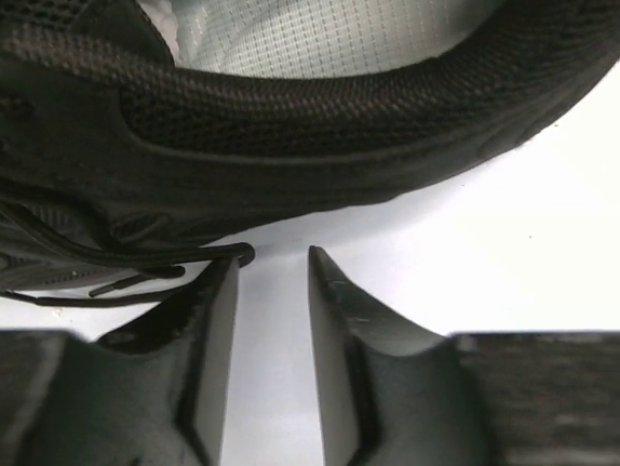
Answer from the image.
**The shoe closer than 7 cm to the fingertips?**
No.

